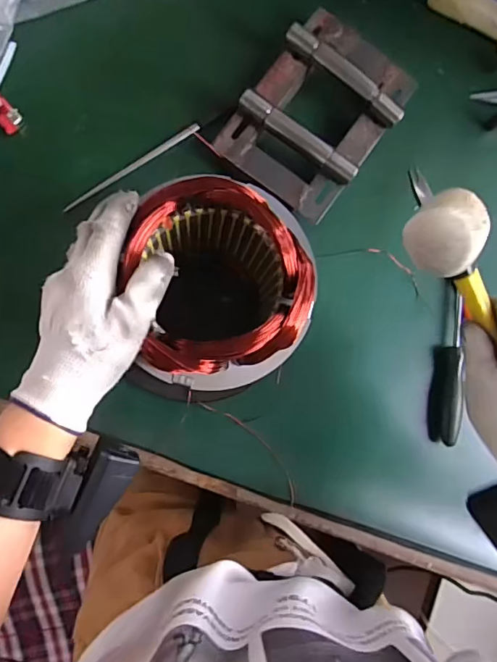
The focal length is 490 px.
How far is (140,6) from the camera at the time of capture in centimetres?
52.9

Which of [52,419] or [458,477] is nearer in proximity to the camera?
[52,419]

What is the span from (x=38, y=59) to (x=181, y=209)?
0.307 metres

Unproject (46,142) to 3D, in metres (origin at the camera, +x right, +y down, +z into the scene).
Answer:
(-0.214, -0.199, 0.513)

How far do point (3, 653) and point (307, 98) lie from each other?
2.783 feet

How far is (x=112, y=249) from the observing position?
31.1 cm

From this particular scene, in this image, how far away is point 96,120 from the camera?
20.77 inches

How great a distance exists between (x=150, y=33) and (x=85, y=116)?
117 mm

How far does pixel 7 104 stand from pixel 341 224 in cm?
36.7

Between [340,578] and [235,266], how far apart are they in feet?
0.983

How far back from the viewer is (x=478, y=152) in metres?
0.591

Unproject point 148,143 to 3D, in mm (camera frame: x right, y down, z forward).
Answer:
(-110, -208, 537)

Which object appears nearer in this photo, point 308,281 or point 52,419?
point 52,419

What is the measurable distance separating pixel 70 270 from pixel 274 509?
0.321m

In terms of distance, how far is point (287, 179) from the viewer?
49.6 centimetres

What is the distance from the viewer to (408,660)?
0.748 ft

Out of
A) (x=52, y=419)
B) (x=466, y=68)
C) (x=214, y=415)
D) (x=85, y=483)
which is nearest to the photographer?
(x=52, y=419)

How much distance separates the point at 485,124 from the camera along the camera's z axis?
0.564 m

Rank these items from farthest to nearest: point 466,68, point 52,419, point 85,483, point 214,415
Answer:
1. point 466,68
2. point 214,415
3. point 85,483
4. point 52,419

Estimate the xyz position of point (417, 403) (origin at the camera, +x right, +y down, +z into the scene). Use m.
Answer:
(0.184, 0.079, 0.529)

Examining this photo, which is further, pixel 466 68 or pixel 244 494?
pixel 466 68

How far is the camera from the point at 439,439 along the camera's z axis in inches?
20.23

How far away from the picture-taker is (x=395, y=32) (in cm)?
56.2
